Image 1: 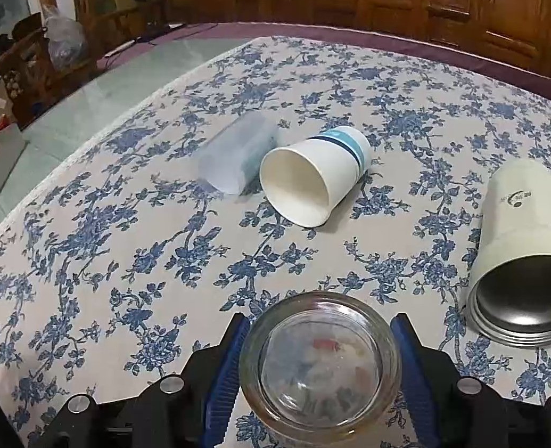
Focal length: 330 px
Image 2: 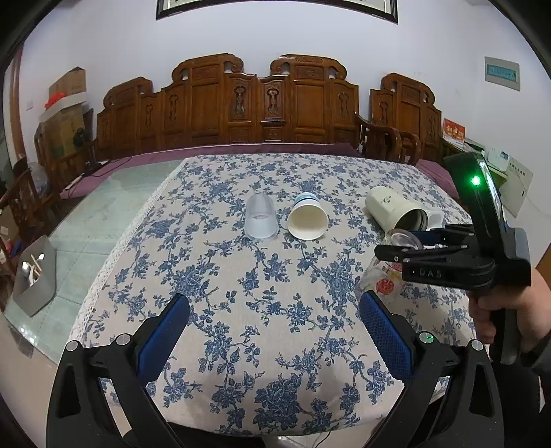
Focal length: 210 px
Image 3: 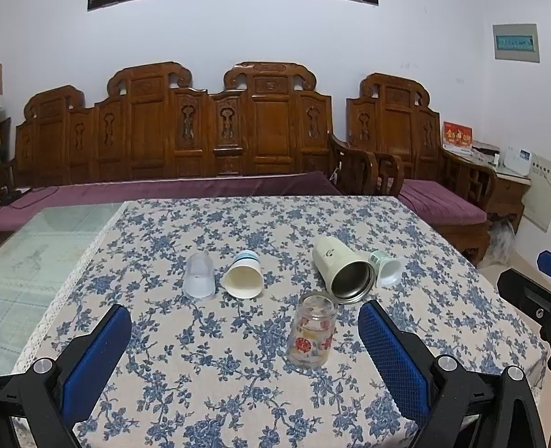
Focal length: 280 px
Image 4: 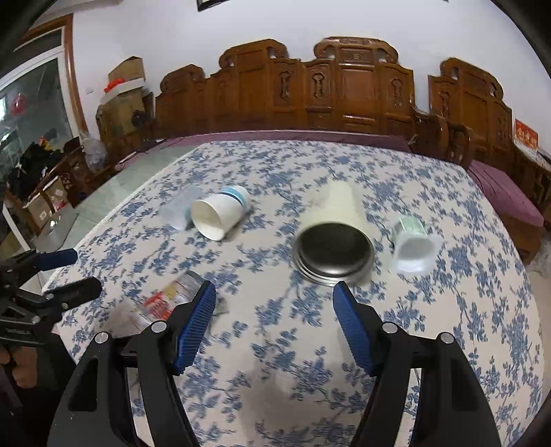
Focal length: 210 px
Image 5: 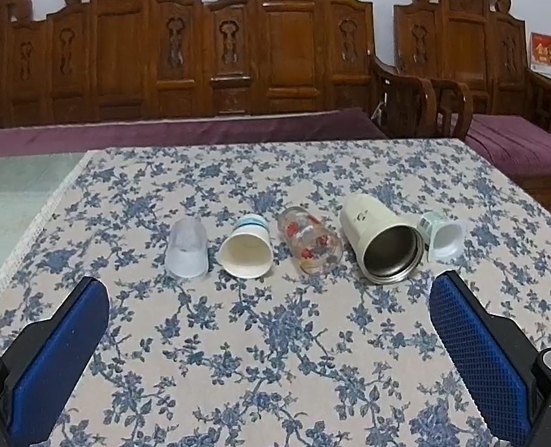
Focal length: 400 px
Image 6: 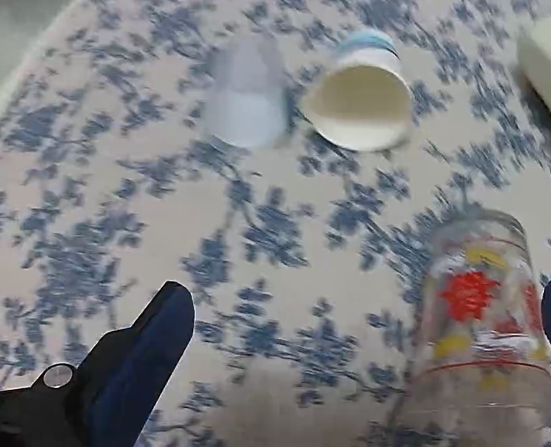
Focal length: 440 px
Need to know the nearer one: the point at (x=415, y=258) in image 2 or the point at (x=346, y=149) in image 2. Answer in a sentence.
Of the point at (x=415, y=258) in image 2 and the point at (x=346, y=149) in image 2, the shallower in depth is the point at (x=415, y=258) in image 2.
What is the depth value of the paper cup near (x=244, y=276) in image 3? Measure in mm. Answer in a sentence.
The paper cup near (x=244, y=276) in image 3 has a depth from the camera of 497 millimeters.
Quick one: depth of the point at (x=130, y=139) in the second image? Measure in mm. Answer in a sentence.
The depth at the point at (x=130, y=139) in the second image is 1268 millimeters.
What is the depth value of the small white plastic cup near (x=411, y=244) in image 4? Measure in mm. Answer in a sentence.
Looking through the camera, the small white plastic cup near (x=411, y=244) in image 4 is about 219 millimeters away.
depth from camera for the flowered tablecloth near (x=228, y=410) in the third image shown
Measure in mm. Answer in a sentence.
The depth at the flowered tablecloth near (x=228, y=410) in the third image shown is 302 millimeters.
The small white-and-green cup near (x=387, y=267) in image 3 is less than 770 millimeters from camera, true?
Yep.
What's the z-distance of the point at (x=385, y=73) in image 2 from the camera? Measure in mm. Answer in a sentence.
The point at (x=385, y=73) in image 2 lies at roughly 1076 millimeters from the camera.
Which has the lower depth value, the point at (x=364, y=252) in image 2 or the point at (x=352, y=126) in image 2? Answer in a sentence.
In the comparison between the point at (x=364, y=252) in image 2 and the point at (x=352, y=126) in image 2, the closer to the camera is the point at (x=364, y=252) in image 2.
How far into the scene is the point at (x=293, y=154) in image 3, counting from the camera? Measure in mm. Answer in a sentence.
The depth of the point at (x=293, y=154) in image 3 is 1584 millimeters.
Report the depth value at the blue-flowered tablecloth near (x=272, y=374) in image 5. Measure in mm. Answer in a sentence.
The camera sees the blue-flowered tablecloth near (x=272, y=374) in image 5 at a depth of 414 millimeters.
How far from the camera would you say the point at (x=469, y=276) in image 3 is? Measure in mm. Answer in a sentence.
From where the picture was taken, the point at (x=469, y=276) in image 3 is about 578 millimeters away.
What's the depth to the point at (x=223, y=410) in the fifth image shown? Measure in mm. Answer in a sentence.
The distance from the camera to the point at (x=223, y=410) in the fifth image shown comes out to 372 millimeters.
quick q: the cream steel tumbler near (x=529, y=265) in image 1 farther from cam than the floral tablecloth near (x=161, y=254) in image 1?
Nope.
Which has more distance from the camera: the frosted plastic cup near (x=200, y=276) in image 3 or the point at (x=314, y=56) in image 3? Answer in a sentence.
Looking at the point at (x=314, y=56) in image 3 and the frosted plastic cup near (x=200, y=276) in image 3, the one further back is the point at (x=314, y=56) in image 3.
